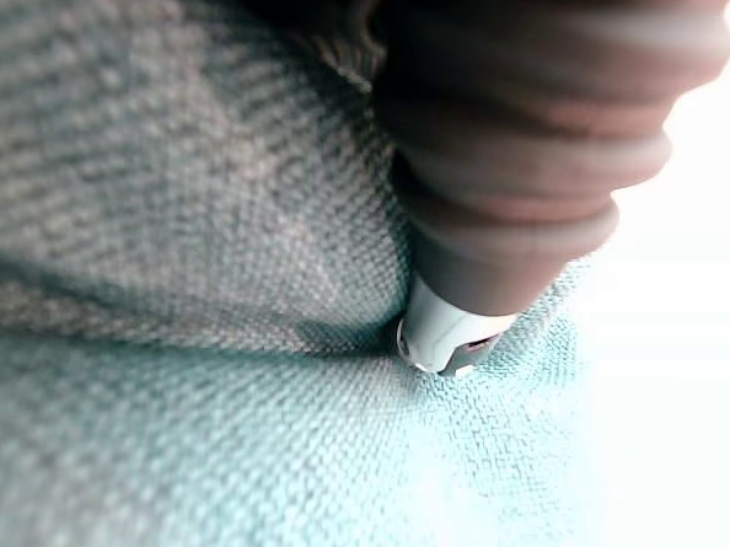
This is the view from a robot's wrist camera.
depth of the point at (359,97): 7.6 centimetres
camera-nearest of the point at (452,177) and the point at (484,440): the point at (452,177)
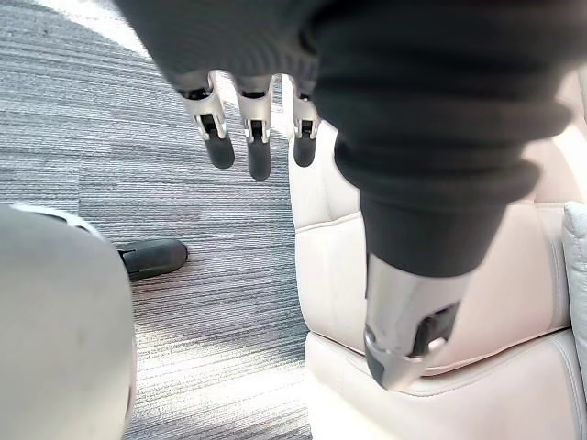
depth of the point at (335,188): 42.9 centimetres
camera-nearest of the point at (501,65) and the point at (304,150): the point at (501,65)
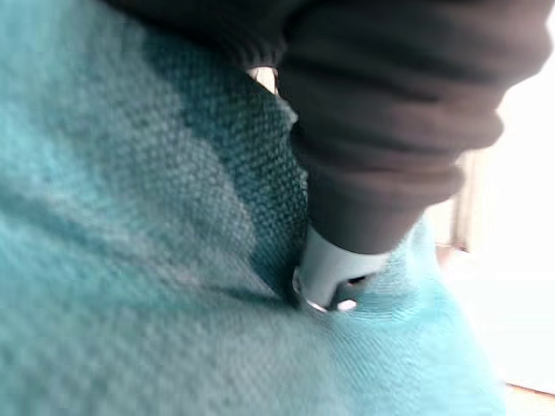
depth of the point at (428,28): 4.7 centimetres
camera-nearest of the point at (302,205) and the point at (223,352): the point at (223,352)
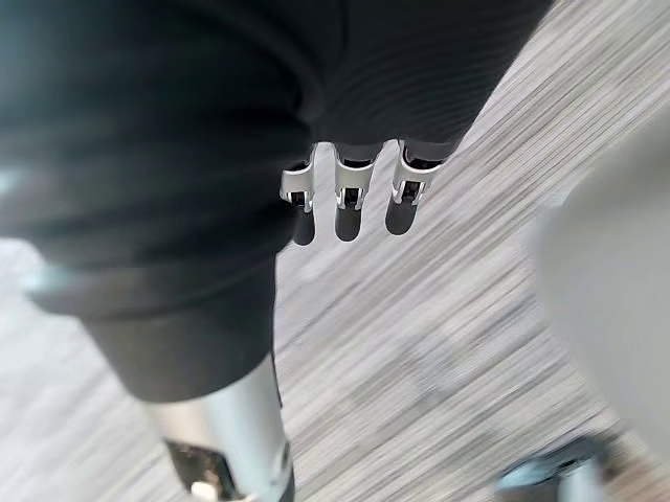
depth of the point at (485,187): 48.7 centimetres
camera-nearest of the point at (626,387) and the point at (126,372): the point at (126,372)
